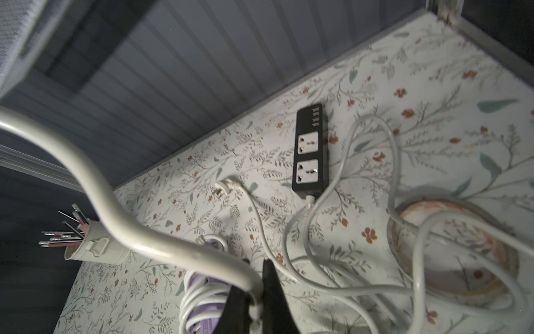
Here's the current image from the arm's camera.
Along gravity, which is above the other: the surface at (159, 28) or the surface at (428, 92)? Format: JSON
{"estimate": "surface at (159, 28)"}
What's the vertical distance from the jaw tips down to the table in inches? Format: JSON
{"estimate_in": 7.5}
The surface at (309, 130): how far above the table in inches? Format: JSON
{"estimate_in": 1.2}
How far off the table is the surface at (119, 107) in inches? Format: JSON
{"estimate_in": 7.3}
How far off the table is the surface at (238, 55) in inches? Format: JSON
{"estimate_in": 4.3}
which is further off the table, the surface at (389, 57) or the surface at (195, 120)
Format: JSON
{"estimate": "surface at (195, 120)"}
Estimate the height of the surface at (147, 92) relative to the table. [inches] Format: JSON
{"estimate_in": 6.7}
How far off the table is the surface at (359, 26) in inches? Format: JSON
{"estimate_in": 0.7}
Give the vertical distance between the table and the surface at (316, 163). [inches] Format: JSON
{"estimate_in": 1.2}
